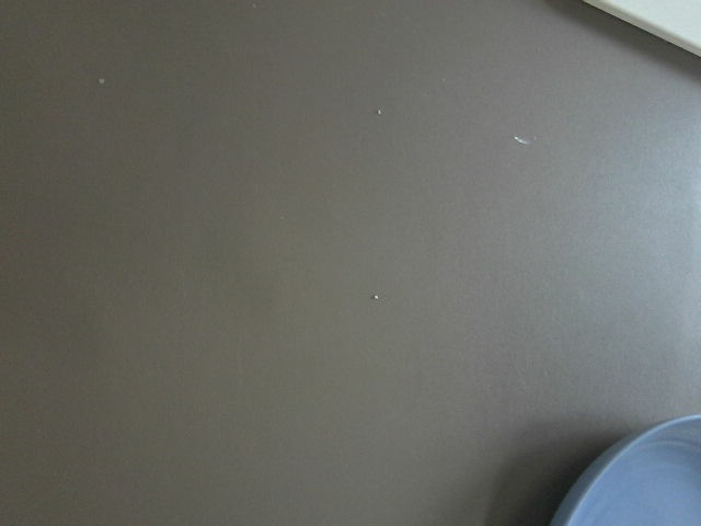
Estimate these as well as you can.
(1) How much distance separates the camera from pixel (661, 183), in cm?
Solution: Approx. 32.7 cm
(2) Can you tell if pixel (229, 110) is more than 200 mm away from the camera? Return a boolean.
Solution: True
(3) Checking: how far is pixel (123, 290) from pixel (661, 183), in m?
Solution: Approx. 0.323 m
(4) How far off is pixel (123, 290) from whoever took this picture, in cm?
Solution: Approx. 22.5 cm
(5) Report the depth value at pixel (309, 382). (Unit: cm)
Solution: Approx. 24.9 cm
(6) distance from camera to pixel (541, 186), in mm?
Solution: Approx. 298 mm
